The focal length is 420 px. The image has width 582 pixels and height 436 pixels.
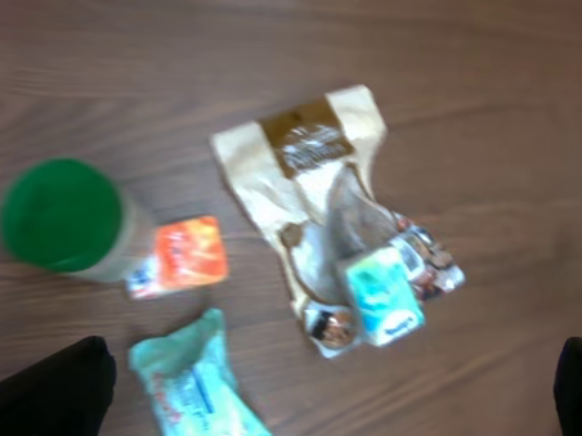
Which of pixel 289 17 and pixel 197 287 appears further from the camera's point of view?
pixel 289 17

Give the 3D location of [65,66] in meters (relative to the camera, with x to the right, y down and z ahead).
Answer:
(-0.179, -0.121, 0.340)

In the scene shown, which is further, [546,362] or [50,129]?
[546,362]

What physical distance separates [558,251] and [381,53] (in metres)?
0.323

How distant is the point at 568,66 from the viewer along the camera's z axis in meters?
0.526

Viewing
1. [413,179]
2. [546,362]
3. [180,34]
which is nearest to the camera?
[180,34]

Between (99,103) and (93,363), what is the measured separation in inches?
12.08

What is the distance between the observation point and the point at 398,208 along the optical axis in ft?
1.396

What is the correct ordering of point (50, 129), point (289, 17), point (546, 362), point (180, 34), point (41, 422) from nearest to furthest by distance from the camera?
point (41, 422)
point (50, 129)
point (180, 34)
point (289, 17)
point (546, 362)

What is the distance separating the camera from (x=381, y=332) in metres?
0.341

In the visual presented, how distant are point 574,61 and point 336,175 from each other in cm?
41.6

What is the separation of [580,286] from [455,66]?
31.5cm

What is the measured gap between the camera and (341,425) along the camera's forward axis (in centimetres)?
38.8

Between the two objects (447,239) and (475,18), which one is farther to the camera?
(475,18)

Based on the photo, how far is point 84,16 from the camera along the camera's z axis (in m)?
0.347

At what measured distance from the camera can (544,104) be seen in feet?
1.658

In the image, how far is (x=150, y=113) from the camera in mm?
357

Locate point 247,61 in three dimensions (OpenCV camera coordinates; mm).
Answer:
(-39, -145, 388)

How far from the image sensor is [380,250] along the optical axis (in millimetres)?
345

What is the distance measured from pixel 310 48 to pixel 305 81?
0.036 m

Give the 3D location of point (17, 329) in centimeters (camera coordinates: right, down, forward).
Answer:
(-19.9, 8.2, 31.6)

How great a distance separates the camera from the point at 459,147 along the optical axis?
45.7 cm
